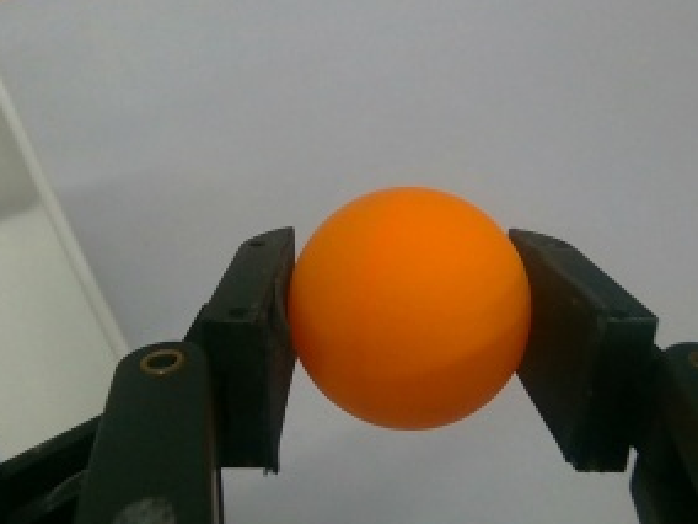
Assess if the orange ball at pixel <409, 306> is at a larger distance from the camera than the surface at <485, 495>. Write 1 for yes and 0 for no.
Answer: 0
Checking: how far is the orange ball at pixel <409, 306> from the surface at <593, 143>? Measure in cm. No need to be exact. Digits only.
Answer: 26
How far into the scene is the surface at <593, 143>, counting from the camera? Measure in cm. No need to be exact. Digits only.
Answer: 29
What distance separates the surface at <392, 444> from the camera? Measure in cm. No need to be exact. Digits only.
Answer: 21
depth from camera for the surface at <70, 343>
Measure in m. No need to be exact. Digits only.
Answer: 0.20
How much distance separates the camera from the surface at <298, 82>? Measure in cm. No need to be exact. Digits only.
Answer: 27
